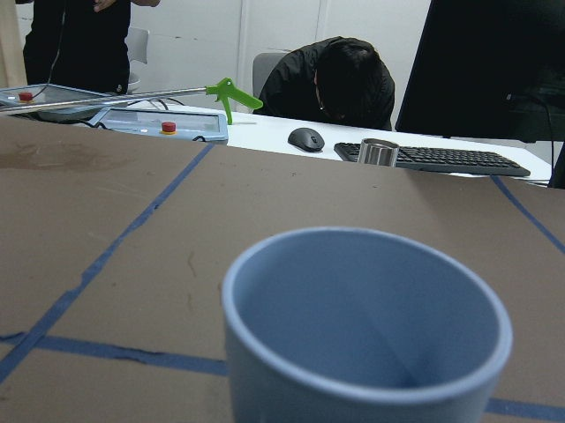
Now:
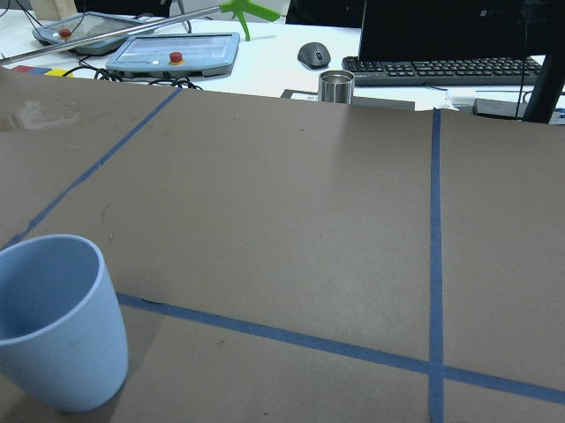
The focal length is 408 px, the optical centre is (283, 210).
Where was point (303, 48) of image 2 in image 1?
[294, 133]
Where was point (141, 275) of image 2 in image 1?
hidden
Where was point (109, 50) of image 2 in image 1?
[80, 119]
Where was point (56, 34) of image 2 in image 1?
[13, 97]
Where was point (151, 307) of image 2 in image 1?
hidden
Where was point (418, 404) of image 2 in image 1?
out of view
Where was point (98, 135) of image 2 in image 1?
[134, 179]
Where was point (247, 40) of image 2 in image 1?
[229, 123]
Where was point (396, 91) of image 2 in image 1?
hidden
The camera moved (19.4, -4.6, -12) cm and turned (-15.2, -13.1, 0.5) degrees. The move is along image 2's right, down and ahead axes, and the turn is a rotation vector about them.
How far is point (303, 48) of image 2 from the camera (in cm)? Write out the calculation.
In image 1: (294, 133)
Lens distortion: small
With the camera's turn undone = (294, 133) rotated by (15.2, 13.1, -0.5) degrees = (395, 6)
Parallax in x = 395 - 303 = 92 px
Pixels from centre = 395 - 283 = 112 px
Depth = (focal length * move right - pixels from centre * move ahead) / parallax = (408 * 19.4 - 112 * (-12)) / 92 = (7915.2 - (-1344)) / 92 = 9259.2 / 92 = 100.6 cm
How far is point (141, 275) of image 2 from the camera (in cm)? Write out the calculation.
In image 1: hidden, so can't triangulate
Depth ~ 37.0 cm
